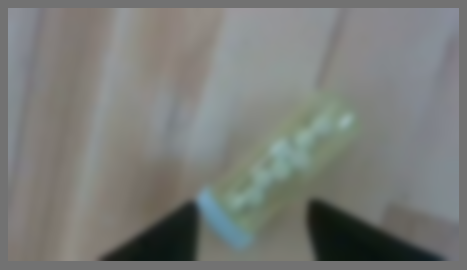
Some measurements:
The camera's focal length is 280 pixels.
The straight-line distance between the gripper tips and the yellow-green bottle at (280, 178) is 2 centimeters.
